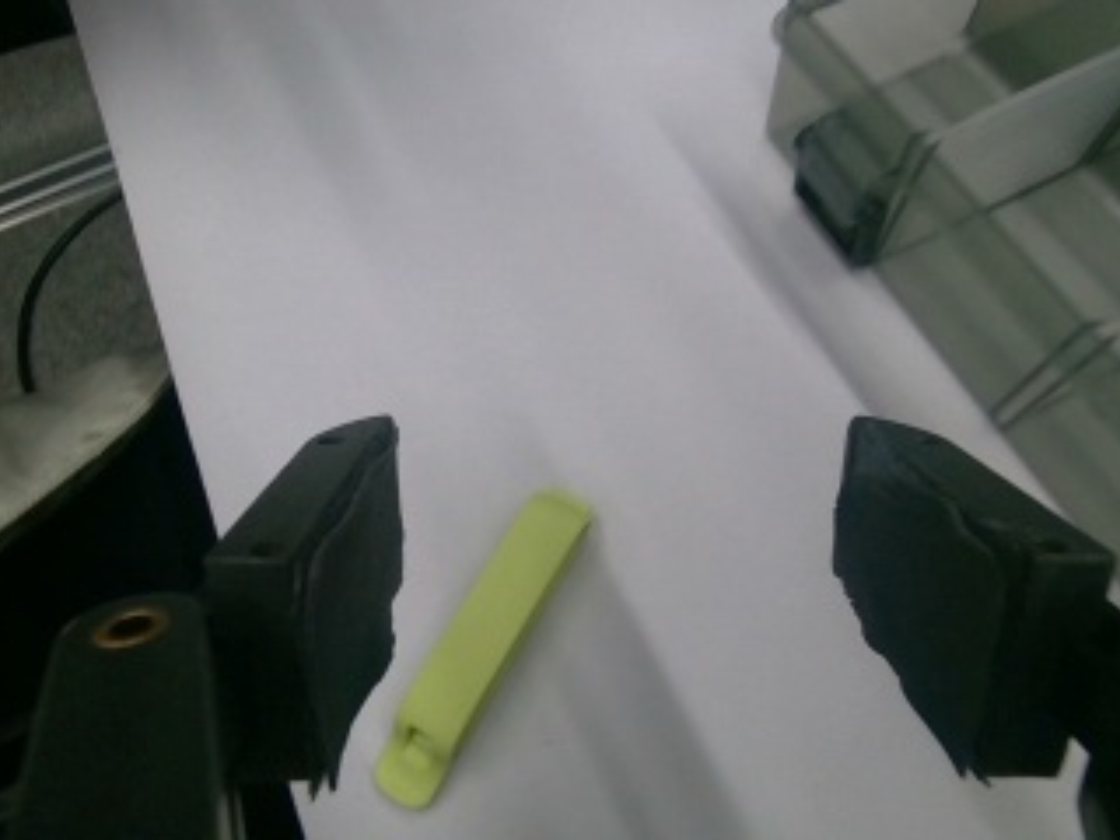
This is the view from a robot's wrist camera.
<question>What is the real-world size of the thin yellow-green clip at pixel (456,684) at its longest, in meters?</question>
<answer>0.07</answer>
<question>0.03m of clearance, enough for the thin yellow-green clip at pixel (456,684)? Answer yes or no.</question>
<answer>yes</answer>
